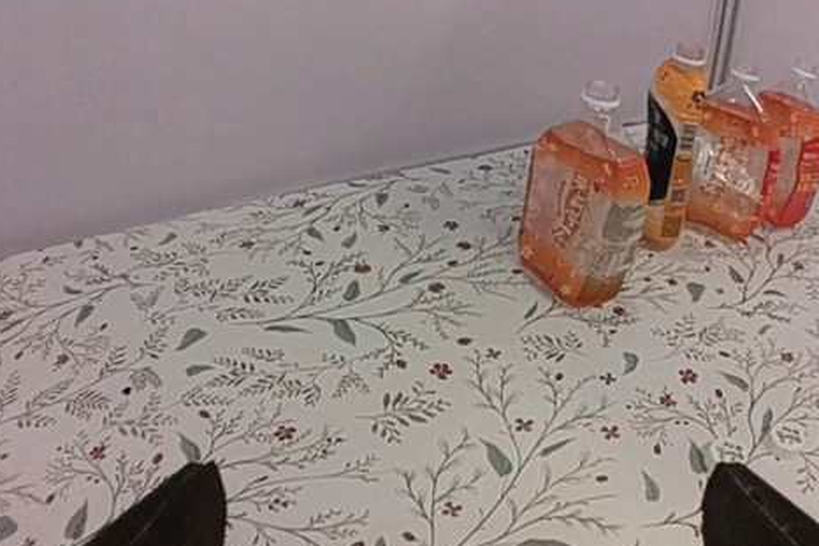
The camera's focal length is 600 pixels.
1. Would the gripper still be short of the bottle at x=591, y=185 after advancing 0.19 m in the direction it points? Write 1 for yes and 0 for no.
1
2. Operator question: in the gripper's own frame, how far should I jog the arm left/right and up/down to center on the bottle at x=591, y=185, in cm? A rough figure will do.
right by 10 cm, down by 11 cm
